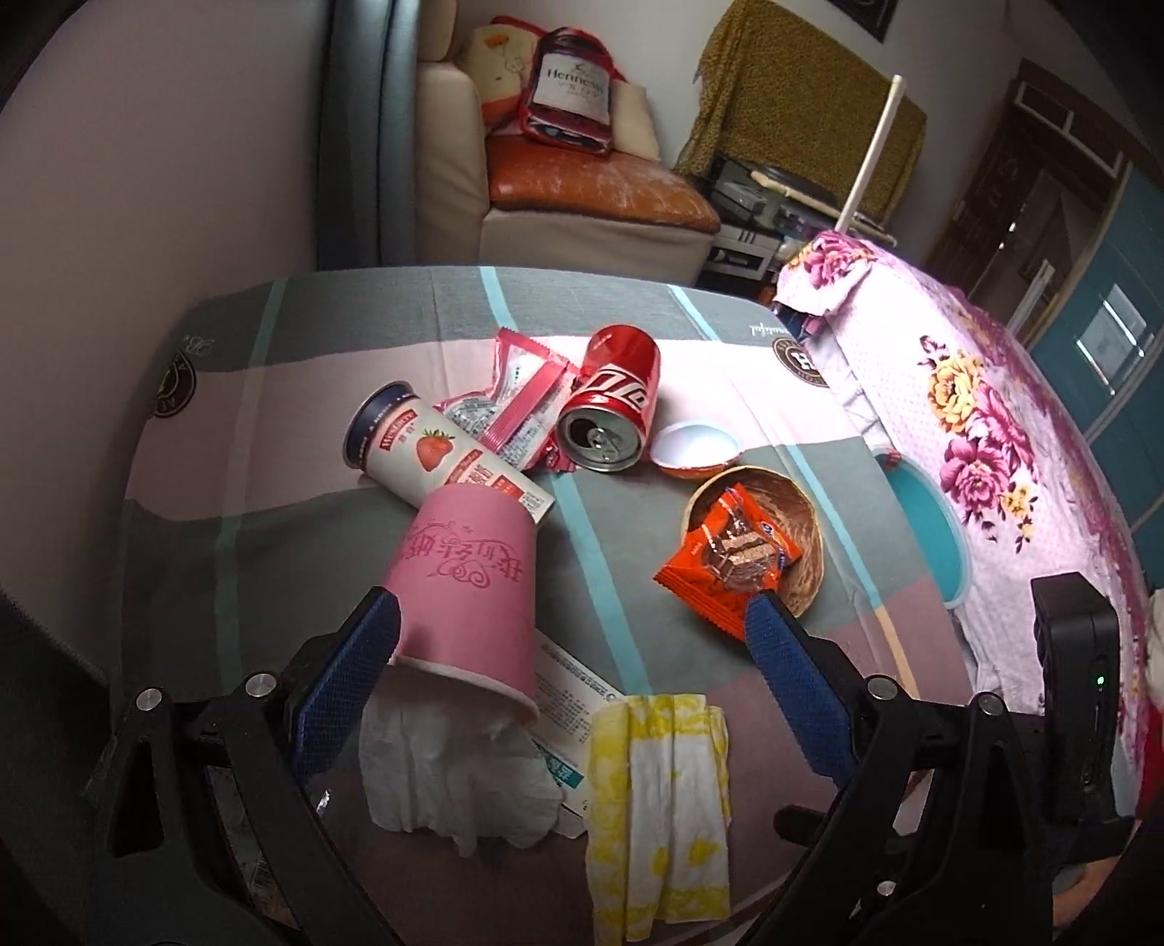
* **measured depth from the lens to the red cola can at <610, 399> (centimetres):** 25.1
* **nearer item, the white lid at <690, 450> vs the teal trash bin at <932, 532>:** white lid
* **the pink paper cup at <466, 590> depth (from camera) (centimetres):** 13.9
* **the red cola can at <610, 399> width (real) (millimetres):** 52
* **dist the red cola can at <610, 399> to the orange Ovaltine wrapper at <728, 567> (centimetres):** 11.3
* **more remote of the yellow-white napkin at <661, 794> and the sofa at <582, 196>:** sofa
